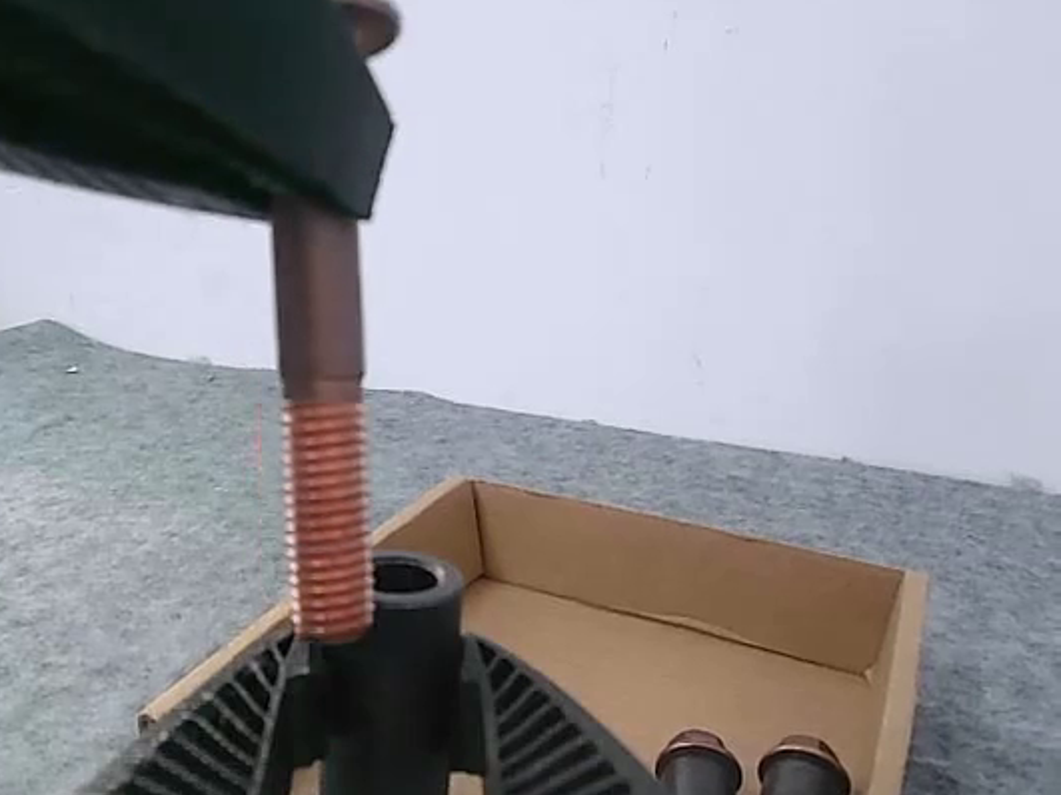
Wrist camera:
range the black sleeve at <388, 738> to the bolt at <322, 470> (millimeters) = 36
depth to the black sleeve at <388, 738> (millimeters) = 109
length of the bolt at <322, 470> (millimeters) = 47
